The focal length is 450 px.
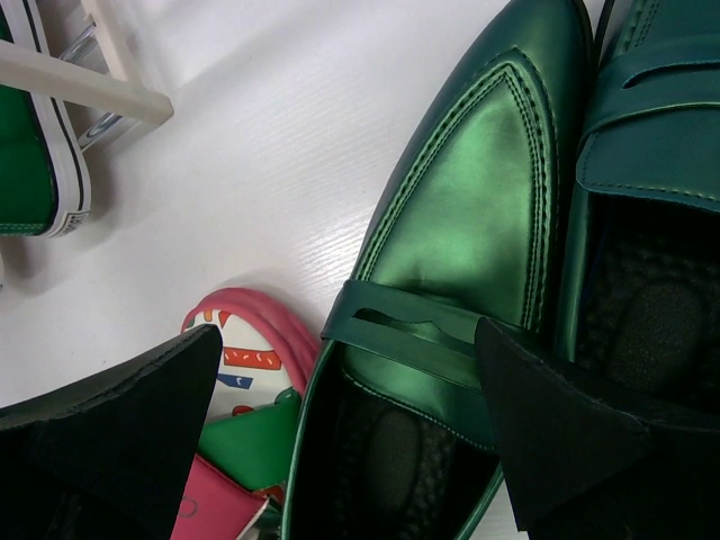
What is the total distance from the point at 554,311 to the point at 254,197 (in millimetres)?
195

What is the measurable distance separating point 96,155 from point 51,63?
116mm

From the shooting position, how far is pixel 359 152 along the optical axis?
0.850ft

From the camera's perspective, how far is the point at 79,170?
296 mm

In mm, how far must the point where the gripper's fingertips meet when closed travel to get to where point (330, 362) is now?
69

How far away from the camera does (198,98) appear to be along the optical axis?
0.977ft

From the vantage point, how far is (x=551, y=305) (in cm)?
17.7

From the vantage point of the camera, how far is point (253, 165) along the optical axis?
287 mm

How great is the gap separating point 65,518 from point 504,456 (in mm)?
100

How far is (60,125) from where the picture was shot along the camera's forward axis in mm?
292

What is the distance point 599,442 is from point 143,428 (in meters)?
0.09

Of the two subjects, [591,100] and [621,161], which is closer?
[621,161]

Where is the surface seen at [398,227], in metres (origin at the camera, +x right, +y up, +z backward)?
(0.017, 0.021, -0.202)

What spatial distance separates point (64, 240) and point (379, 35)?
0.979 ft

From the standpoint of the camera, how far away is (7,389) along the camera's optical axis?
16.15 inches

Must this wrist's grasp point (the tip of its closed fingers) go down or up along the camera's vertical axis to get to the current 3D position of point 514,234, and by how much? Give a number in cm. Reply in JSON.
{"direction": "up", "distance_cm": 3.5}

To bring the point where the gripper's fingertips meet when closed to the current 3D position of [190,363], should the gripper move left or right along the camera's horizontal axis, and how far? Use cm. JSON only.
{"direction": "left", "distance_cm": 4.2}

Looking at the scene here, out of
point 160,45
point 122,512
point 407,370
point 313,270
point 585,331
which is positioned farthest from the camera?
point 160,45

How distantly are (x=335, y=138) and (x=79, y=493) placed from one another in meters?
0.22

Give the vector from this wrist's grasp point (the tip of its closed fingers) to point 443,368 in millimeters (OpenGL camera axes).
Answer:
(37, -18, -25)

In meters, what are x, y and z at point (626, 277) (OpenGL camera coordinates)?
(0.107, -0.002, -0.179)

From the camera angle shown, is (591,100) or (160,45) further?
(160,45)

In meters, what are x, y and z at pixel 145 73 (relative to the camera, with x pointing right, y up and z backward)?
(-0.154, 0.142, -0.313)

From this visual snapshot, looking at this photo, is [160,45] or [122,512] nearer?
[122,512]

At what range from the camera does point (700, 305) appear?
0.17 metres

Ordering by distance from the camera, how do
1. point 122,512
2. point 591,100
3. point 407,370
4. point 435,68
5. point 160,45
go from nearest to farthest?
1. point 122,512
2. point 591,100
3. point 407,370
4. point 435,68
5. point 160,45

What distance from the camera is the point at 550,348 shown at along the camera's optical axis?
0.17 meters
